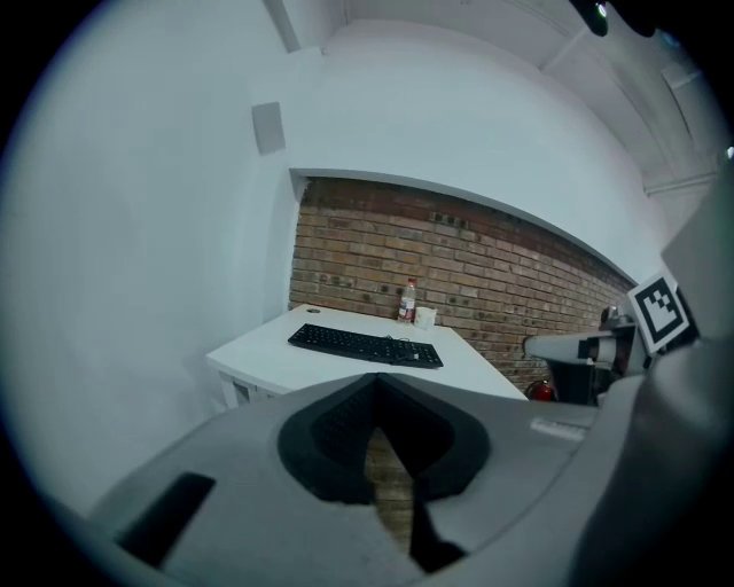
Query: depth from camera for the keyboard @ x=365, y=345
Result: 491 mm
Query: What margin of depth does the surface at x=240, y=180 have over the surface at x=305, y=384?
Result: 229 mm
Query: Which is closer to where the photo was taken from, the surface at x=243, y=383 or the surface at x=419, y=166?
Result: the surface at x=243, y=383
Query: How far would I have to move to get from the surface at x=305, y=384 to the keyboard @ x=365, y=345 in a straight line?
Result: 211 mm
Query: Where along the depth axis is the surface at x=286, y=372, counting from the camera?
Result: 342 mm
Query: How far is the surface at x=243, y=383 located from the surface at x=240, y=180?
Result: 756 mm
